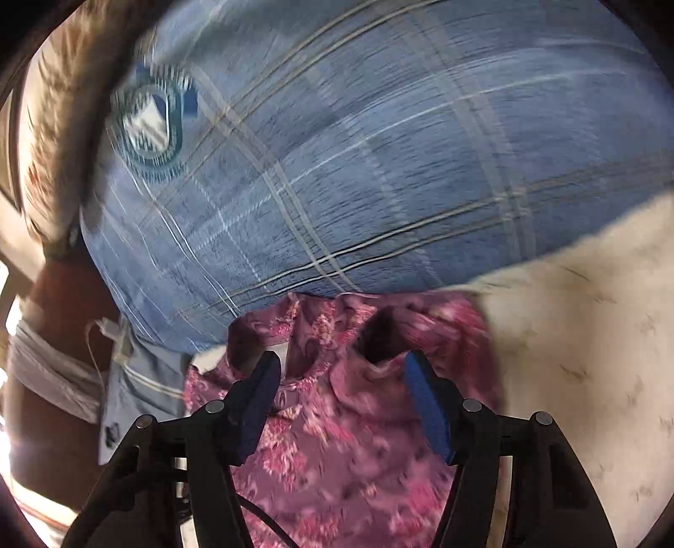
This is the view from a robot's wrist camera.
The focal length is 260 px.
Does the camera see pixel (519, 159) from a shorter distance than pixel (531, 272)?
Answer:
Yep
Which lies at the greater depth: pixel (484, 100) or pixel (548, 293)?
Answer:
Pixel (548, 293)
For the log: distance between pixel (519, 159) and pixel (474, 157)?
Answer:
0.040 meters
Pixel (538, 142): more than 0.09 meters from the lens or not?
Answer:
Yep
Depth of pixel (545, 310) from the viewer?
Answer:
0.164 meters
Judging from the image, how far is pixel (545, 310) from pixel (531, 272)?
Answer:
0.036 meters
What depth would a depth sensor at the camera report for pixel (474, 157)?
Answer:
0.168 meters
